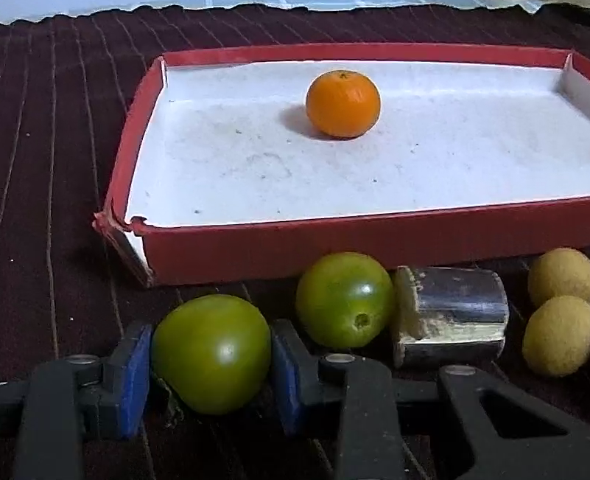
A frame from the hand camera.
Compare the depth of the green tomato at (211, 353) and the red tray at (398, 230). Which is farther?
That would be the red tray.
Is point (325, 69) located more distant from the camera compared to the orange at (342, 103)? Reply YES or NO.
YES
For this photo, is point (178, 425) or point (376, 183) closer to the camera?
Point (178, 425), I think.
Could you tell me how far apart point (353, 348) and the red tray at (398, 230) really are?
roughly 1.8 in
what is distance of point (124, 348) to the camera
It's 4.7 in away.
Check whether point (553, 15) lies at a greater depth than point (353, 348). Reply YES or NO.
YES
